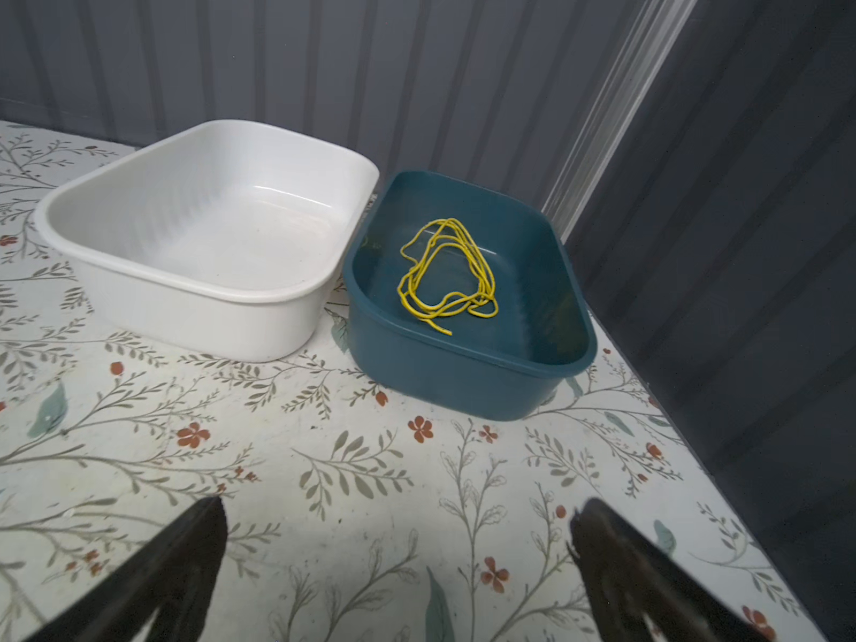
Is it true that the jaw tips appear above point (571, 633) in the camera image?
yes
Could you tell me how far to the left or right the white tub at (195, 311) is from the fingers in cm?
left by 10.7
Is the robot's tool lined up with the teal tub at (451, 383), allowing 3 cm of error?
no
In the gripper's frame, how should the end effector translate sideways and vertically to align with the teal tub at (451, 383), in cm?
right by 3.2, down by 4.3
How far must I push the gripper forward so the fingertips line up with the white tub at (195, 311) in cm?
11.1
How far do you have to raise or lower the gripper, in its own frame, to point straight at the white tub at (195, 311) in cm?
up by 0.2
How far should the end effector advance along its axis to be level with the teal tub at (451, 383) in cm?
11.1
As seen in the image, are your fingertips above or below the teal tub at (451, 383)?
below
